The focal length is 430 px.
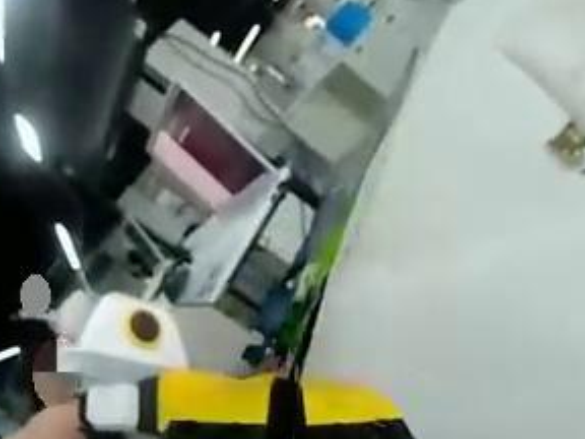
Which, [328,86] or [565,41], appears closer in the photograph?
[565,41]

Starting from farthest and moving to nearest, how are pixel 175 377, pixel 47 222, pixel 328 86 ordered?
pixel 47 222, pixel 328 86, pixel 175 377

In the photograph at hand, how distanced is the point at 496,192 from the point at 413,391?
21.2 cm

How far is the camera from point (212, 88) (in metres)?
3.814

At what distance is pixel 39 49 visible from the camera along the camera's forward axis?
0.693 metres

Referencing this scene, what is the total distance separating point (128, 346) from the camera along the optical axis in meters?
0.248

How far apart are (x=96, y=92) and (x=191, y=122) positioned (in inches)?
7.50

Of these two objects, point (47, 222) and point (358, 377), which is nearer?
point (358, 377)

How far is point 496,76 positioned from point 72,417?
643mm

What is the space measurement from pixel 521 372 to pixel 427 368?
0.314ft

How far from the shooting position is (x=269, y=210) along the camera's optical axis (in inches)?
27.43

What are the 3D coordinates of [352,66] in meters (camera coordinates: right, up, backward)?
(0.444, 1.124, -3.007)

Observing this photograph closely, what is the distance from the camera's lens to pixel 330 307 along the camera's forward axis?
22.16 inches

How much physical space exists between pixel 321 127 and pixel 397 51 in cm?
113.8

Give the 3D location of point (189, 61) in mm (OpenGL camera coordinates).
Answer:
(-978, 1487, -3817)

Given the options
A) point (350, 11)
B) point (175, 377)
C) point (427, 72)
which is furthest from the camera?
point (350, 11)

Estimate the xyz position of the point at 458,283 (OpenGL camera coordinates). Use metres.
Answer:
(0.149, -0.059, -0.366)

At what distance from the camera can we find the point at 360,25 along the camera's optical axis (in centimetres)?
290.5

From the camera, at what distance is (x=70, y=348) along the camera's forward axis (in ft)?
0.800

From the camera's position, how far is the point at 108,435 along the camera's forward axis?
22.2 cm

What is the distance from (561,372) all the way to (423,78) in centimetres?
79.5

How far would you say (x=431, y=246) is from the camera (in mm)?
448

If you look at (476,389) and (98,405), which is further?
(476,389)
